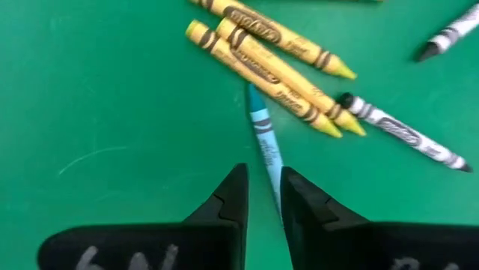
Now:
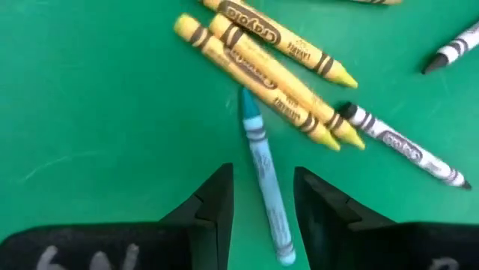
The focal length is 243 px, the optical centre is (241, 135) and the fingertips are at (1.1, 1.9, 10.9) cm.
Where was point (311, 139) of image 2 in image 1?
[314, 128]
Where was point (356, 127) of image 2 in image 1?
[356, 115]
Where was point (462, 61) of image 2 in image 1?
[455, 48]
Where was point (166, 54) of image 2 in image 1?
[179, 56]
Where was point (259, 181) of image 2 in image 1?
[267, 167]
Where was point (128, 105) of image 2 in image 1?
[148, 103]
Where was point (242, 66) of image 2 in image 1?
[247, 64]
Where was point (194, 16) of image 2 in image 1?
[203, 21]
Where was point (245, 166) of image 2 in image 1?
[254, 155]
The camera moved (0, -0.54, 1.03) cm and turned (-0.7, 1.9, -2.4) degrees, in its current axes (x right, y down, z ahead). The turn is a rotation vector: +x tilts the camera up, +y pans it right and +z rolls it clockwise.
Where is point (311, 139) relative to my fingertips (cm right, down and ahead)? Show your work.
In image 1: (314, 128)
Lens distortion: small
With the camera's turn undone = (314, 128) rotated by (0.7, -1.9, 2.4) degrees = (306, 128)
Parallax in y = 128 - 139 = -11 px
Pixels from centre = 128 - 135 = -7 px
Depth = (focal length * move down - pixels from centre * move ahead) / parallax = (243 * (-0.54) - (-7) * 1.03) / (-11) = (-131.22 - (-7.21)) / (-11) = -124.01 / (-11) = 11.3 cm
Right of the camera = (x - centre x) * depth / focal length = (311 - 241) * 11.3 / 243 = 3.3 cm
Down from the camera = (y - centre y) * depth / focal length = (139 - 135) * 11.3 / 243 = 0.2 cm
From the fingertips = (right, down, depth) - fingertips = (3.3, 0.2, 11.3) - (1.1, 1.9, 10.9) = (2.2, -1.7, 0.4) cm
If I closed now, would that point be between the fingertips? maybe
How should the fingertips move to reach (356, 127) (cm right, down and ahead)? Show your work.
In image 1: (356, 115)
Lens distortion: small
With the camera's turn undone = (356, 115) rotated by (0.7, -1.9, 2.4) degrees = (347, 117)
Parallax in y = 117 - 127 = -10 px
Pixels from centre = 117 - 135 = -18 px
Depth = (focal length * move down - pixels from centre * move ahead) / parallax = (243 * (-0.54) - (-18) * 1.03) / (-10) = (-131.22 - (-18.54)) / (-10) = -112.68 / (-10) = 11.3 cm
Right of the camera = (x - centre x) * depth / focal length = (356 - 241) * 11.3 / 243 = 5.3 cm
Down from the camera = (y - centre y) * depth / focal length = (127 - 135) * 11.3 / 243 = -0.4 cm
From the fingertips = (right, down, depth) - fingertips = (5.3, -0.4, 11.3) - (1.1, 1.9, 10.9) = (4.2, -2.3, 0.4) cm
If I closed now, would that point be between the fingertips? no
